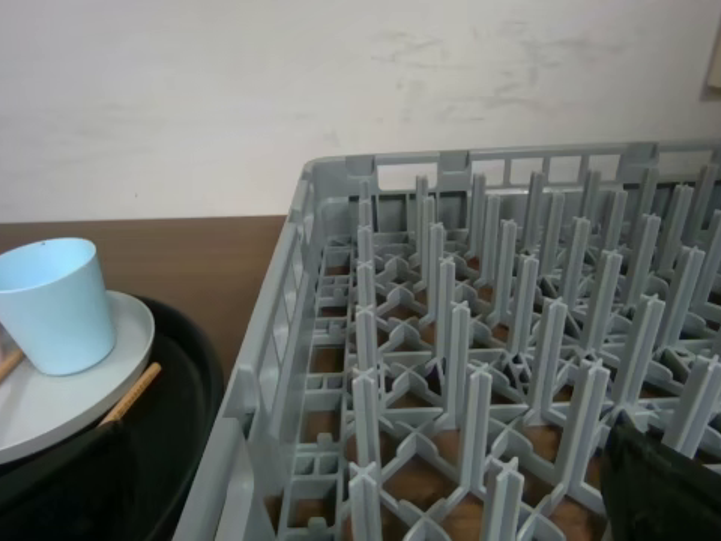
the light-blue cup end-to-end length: 10 cm
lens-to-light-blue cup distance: 32 cm
